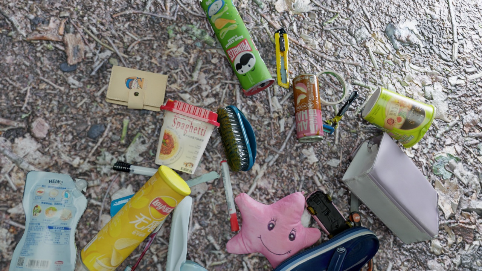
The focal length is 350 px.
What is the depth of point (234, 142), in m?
0.698
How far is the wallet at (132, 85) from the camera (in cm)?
71.9
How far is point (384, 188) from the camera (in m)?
0.686
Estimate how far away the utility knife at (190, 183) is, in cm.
68.8
